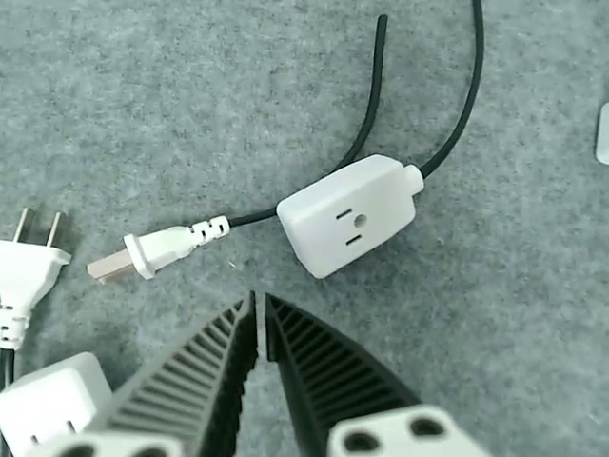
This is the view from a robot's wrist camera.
Distance from the small white two-prong plug at (153, 252) to the white outlet socket at (347, 214)? A rough figure will do.
About 72mm
Distance from the point at (541, 118) to the point at (385, 44)? A rough figure will do.
About 79mm
Distance from the point at (181, 247) to the point at (409, 349)? A rough figure will do.
About 101mm
Distance from the point at (516, 299) to the point at (424, 326)? A rough figure will do.
About 42mm
The point at (181, 247) is how far from the camera? A rough figure will do.
About 161mm
Depth ordering question: the point at (541, 118) in front of the white outlet socket at (347, 214) relative to the camera? Yes or no?
No
